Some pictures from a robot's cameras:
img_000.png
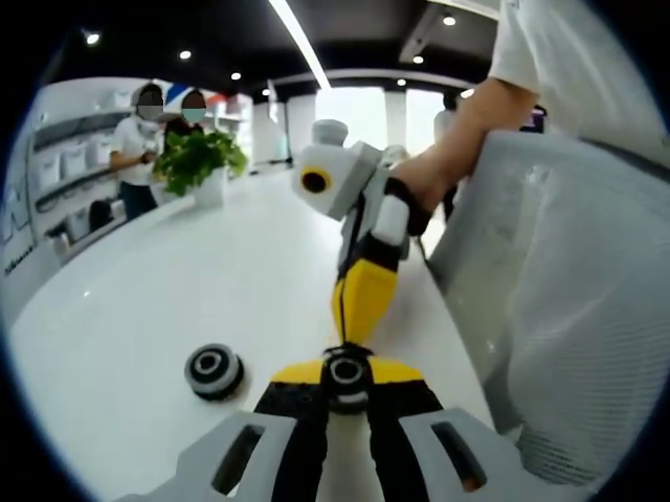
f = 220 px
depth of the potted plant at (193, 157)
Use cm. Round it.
55
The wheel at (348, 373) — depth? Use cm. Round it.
12
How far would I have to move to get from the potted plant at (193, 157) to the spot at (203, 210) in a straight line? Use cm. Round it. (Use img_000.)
19
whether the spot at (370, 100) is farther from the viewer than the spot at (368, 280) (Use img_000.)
yes
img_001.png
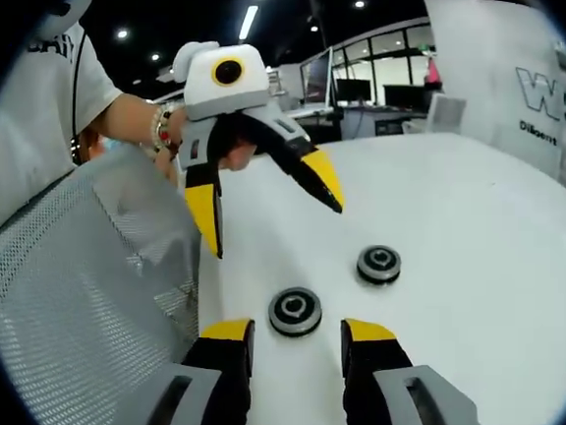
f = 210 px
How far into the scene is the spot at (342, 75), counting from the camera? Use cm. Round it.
372
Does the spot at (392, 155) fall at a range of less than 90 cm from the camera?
yes
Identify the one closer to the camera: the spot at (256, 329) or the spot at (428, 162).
spot at (256, 329)
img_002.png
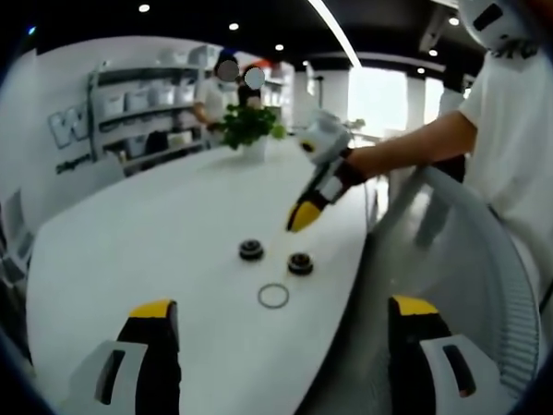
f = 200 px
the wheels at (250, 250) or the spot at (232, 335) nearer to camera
spot at (232, 335)
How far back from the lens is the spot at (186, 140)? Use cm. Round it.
243
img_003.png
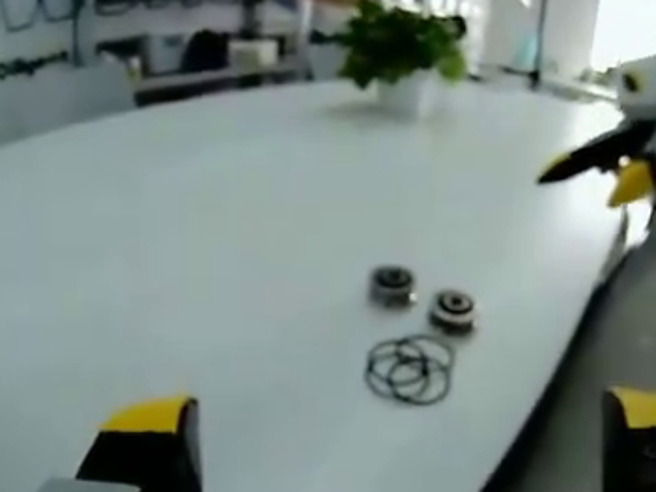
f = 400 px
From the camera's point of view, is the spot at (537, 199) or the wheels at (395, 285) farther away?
spot at (537, 199)
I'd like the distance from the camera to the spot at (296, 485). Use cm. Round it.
20
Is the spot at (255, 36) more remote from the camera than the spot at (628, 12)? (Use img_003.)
no
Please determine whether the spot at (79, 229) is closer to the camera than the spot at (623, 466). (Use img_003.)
no
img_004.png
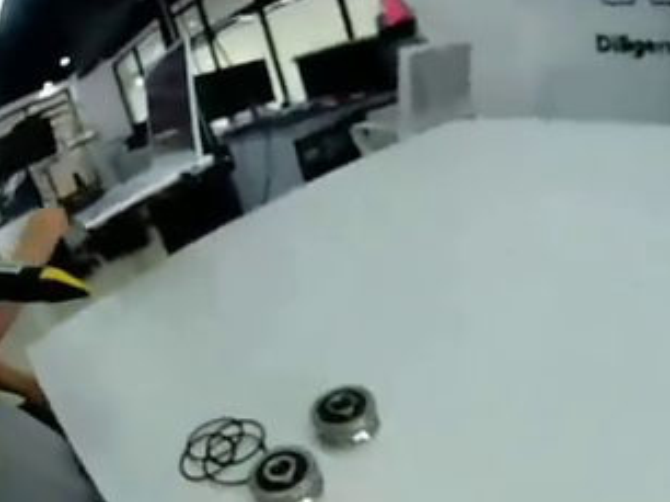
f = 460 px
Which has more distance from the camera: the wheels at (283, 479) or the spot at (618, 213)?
spot at (618, 213)
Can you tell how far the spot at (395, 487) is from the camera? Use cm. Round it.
23
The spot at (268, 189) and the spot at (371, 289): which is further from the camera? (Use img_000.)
spot at (268, 189)
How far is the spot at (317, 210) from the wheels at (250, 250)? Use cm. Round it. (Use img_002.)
13
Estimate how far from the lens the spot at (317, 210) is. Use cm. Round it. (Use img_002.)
28
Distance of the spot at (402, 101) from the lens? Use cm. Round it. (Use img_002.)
369
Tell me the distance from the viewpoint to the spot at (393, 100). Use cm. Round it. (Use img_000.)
414
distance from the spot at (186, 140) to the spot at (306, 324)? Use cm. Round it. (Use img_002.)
279
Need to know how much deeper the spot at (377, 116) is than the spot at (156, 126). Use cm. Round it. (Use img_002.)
193
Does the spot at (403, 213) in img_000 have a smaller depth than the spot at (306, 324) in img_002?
yes
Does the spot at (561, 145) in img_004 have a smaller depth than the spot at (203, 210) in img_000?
no
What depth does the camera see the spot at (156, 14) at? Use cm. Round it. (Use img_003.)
218
